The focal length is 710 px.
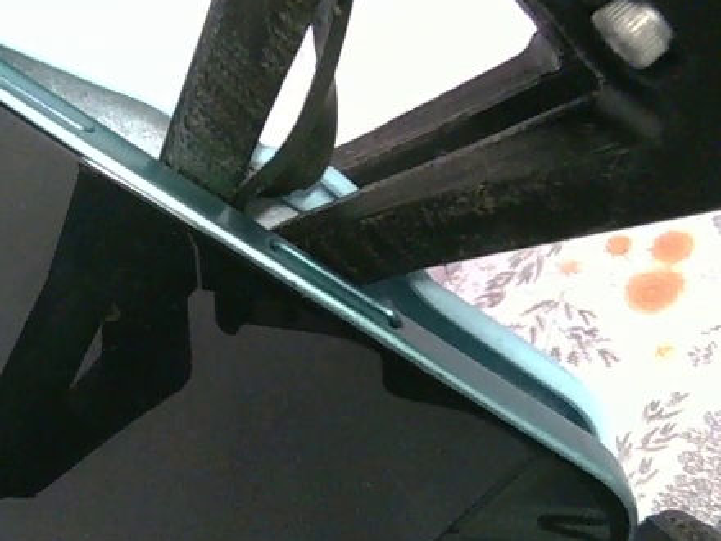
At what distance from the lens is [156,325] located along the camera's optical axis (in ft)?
0.27

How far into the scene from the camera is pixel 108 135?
7.7 cm

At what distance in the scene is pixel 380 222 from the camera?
0.270 ft

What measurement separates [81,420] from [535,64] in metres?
0.08

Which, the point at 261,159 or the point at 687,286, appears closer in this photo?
the point at 261,159

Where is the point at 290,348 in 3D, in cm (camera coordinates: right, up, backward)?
(-0.8, -0.9, -8.4)

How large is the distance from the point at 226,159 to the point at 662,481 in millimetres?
423

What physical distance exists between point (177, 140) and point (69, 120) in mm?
12

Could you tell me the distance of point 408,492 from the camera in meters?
0.09

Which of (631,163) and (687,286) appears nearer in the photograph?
(631,163)

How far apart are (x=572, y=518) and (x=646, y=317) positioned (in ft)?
1.47

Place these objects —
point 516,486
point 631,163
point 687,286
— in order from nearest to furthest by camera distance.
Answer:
point 631,163 < point 516,486 < point 687,286

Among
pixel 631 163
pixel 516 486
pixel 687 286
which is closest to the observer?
pixel 631 163

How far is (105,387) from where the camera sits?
8.6 cm

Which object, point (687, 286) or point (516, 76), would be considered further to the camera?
point (687, 286)

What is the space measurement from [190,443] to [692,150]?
0.07 meters

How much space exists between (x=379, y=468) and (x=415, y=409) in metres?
0.01

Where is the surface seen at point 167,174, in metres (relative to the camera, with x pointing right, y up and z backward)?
(-0.022, 0.011, -0.078)

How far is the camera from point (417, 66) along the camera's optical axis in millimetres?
552

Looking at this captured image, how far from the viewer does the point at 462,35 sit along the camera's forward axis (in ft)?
1.86

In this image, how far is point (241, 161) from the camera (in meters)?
0.08

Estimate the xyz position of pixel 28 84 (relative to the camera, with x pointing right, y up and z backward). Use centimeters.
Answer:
(-3.7, 2.1, -7.6)

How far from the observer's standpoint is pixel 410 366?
0.09 metres
